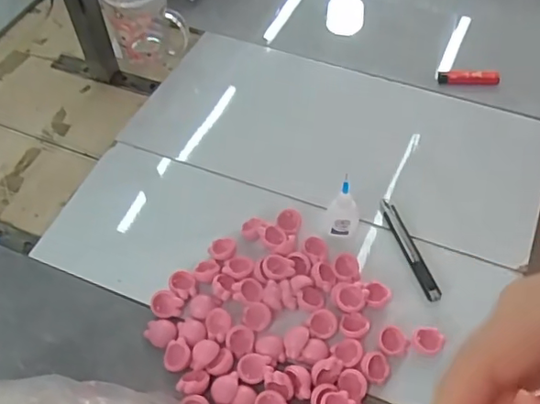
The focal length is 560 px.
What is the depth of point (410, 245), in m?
0.612
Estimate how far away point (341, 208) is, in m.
0.590
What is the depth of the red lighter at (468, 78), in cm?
75.7
